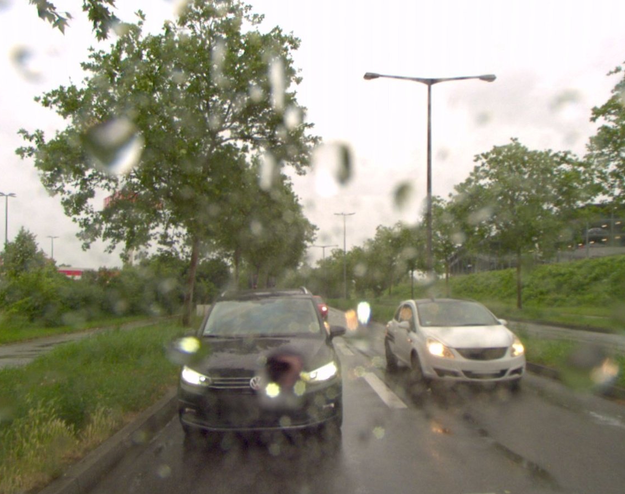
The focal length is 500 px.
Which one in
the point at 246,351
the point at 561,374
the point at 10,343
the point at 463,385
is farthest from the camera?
the point at 10,343

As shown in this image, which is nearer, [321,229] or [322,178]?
[322,178]

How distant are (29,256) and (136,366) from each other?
28870mm

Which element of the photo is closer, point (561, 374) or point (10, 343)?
point (561, 374)

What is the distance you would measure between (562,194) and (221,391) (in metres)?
32.1

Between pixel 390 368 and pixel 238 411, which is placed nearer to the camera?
pixel 238 411

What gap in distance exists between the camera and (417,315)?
10056 millimetres

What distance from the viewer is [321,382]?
515cm

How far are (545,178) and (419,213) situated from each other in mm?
16657

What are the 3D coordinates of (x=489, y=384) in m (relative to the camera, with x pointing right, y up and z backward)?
(2.69, -2.13, -7.66)

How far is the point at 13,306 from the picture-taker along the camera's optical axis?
19984 mm

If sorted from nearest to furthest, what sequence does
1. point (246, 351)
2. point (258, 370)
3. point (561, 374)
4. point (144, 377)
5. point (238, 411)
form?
point (238, 411) → point (258, 370) → point (246, 351) → point (561, 374) → point (144, 377)

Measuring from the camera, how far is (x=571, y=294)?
51.4 m

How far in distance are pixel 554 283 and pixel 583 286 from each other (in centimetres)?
455

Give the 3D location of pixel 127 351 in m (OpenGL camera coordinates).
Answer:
(-4.07, -2.29, -10.70)

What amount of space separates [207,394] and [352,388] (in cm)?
410

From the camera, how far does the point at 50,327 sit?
70.8 feet

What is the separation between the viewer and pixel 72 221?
17.1 m

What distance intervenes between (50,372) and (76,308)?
1715 cm

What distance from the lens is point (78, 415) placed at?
16.7ft

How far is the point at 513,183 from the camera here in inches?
1218

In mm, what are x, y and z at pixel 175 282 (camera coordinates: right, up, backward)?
(-10260, -2696, -36899)

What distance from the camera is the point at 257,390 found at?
4826 mm
